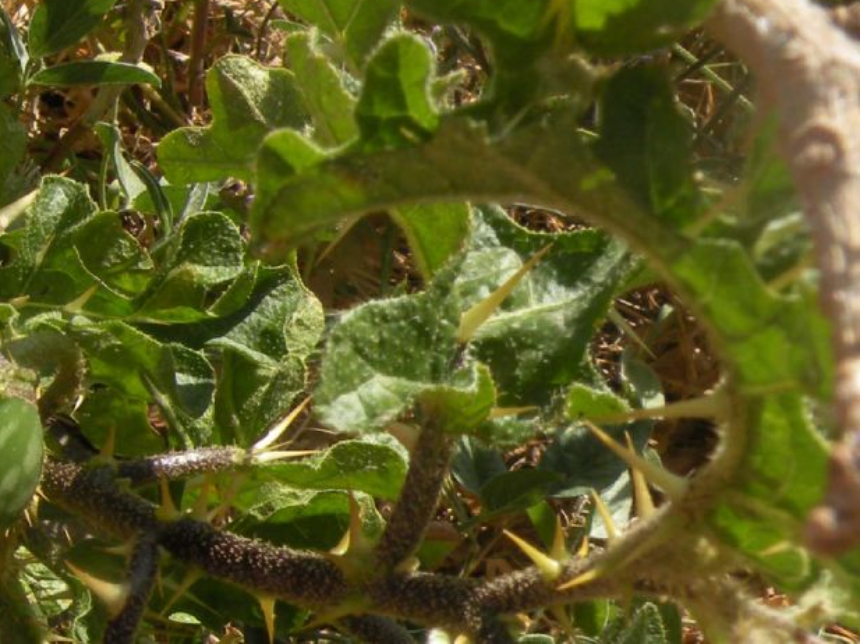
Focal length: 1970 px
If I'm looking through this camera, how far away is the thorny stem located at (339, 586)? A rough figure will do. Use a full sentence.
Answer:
The thorny stem located at (339, 586) has a depth from the camera of 20cm.
